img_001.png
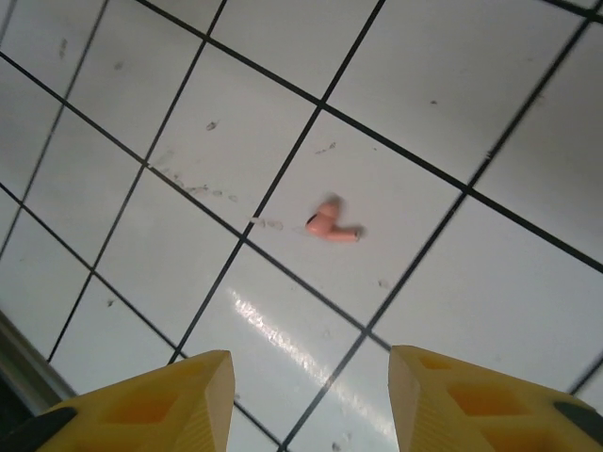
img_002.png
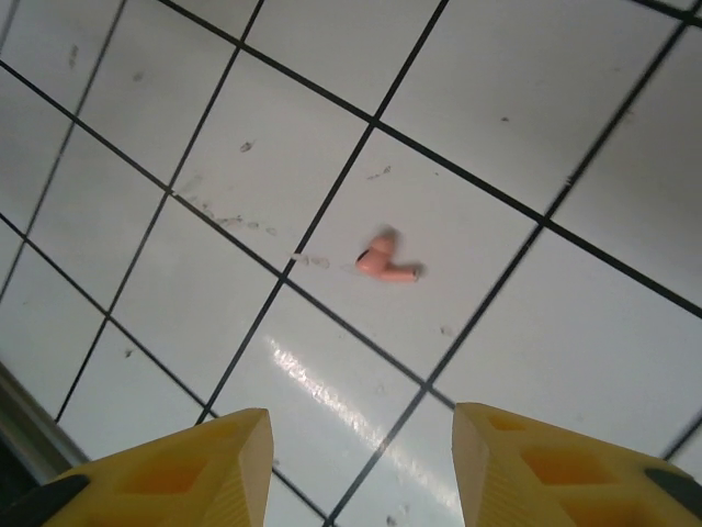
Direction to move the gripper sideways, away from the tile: left.
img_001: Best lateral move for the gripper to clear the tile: left.
